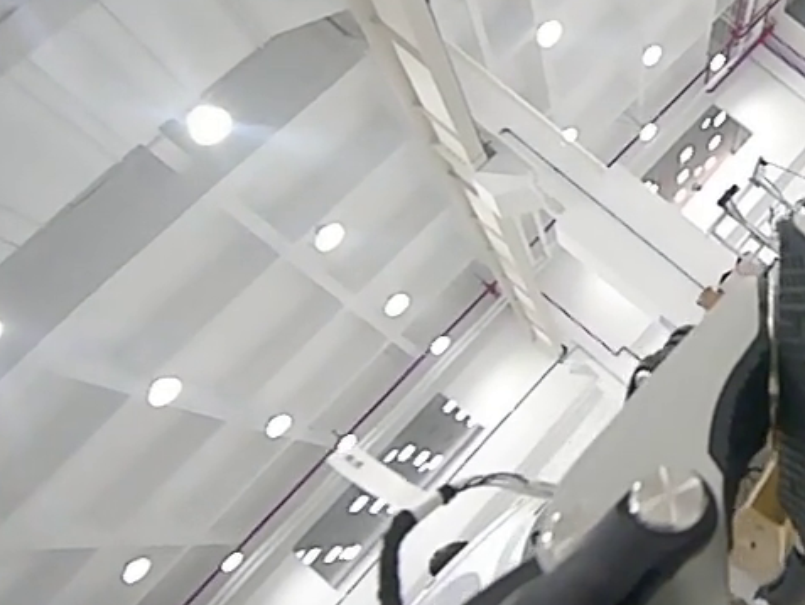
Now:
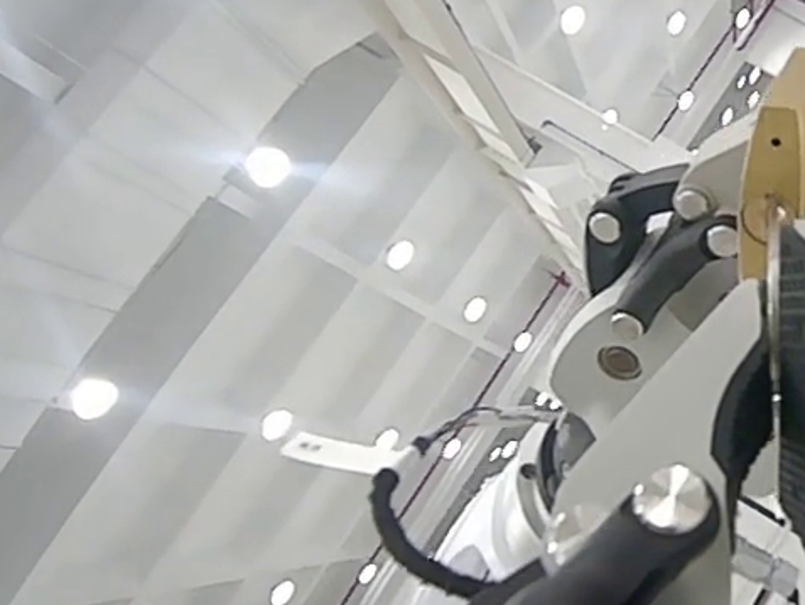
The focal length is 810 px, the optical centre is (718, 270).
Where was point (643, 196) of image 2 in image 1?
moved
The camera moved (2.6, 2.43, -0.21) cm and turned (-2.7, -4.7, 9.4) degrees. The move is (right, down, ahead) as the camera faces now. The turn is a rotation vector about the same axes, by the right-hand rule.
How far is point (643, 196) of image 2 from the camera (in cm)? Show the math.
Same point in image 1: it moved, so can't triangulate
Depth ≈ 29.6 cm
